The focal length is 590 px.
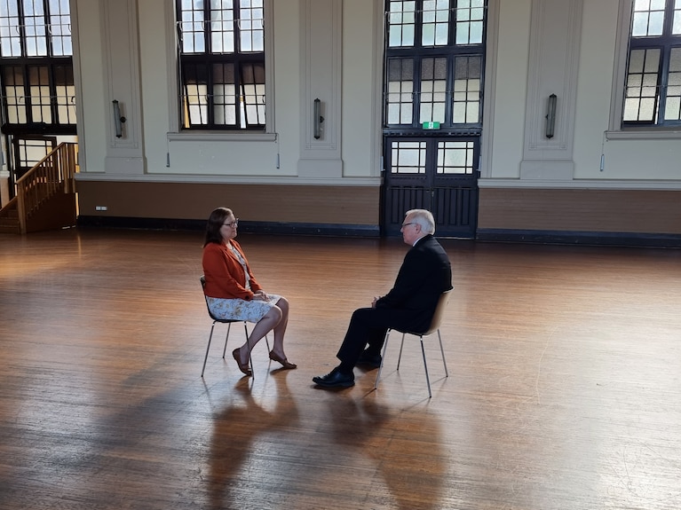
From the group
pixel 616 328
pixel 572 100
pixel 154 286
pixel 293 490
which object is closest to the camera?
pixel 293 490

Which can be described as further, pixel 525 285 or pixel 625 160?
pixel 625 160

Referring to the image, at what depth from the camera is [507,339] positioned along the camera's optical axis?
16.2 ft

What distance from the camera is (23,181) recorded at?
37.4 feet

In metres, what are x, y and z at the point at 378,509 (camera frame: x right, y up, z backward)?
(0.16, -1.08, -2.49)

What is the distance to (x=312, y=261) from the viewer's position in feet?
28.5

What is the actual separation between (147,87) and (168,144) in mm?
1243

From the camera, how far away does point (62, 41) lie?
506 inches

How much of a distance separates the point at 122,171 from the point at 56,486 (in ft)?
35.7

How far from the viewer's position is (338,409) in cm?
353

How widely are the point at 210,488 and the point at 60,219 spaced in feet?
36.7

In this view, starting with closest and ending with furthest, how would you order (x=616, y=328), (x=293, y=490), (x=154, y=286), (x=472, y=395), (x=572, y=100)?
(x=293, y=490)
(x=472, y=395)
(x=616, y=328)
(x=154, y=286)
(x=572, y=100)

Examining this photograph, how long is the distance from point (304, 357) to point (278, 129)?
819 centimetres

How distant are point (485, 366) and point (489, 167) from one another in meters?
7.43

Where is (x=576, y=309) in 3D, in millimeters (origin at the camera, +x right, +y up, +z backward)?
(2370, -552, -5928)

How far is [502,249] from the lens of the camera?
1006 cm

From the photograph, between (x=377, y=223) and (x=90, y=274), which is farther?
(x=377, y=223)

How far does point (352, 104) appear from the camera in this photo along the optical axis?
11438mm

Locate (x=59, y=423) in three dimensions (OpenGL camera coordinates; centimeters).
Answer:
(-158, -95, -332)

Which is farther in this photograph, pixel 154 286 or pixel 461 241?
pixel 461 241

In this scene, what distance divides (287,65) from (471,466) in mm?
10115

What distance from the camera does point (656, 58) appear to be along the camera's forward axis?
10.3m

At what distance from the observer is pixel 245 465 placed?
2.87 meters
